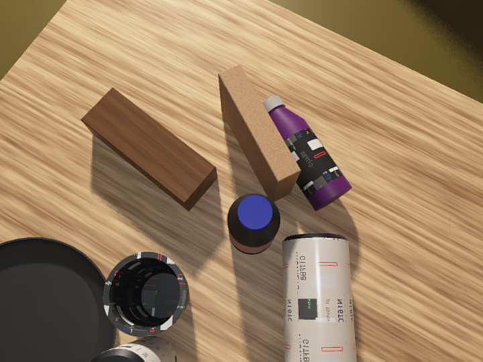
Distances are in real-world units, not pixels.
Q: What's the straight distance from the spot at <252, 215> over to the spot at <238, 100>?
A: roughly 11.9 cm
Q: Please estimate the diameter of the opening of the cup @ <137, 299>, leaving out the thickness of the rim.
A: roughly 6.0 cm
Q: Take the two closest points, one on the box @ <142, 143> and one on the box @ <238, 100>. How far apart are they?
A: roughly 4.0 cm
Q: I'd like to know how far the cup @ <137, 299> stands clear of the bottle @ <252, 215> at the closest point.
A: roughly 5.6 cm
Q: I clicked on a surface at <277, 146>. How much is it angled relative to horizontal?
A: roughly 0°
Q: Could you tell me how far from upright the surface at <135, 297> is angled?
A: roughly 6°
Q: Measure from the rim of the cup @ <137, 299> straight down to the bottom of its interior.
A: roughly 8.9 cm
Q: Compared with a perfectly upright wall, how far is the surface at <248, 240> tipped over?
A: roughly 30°
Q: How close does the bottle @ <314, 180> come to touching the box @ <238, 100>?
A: roughly 0.3 cm
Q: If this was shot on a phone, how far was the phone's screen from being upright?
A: roughly 74°
